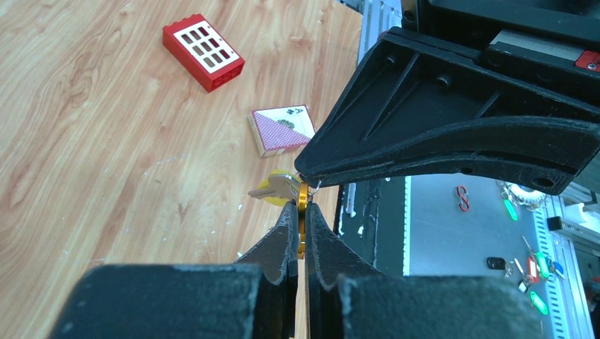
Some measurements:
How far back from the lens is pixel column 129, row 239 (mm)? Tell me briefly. It's roughly 335 mm from the lens.
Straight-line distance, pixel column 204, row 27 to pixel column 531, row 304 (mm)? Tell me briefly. Roughly 725 mm in a straight line.
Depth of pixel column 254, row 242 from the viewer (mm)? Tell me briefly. That's 390 mm.
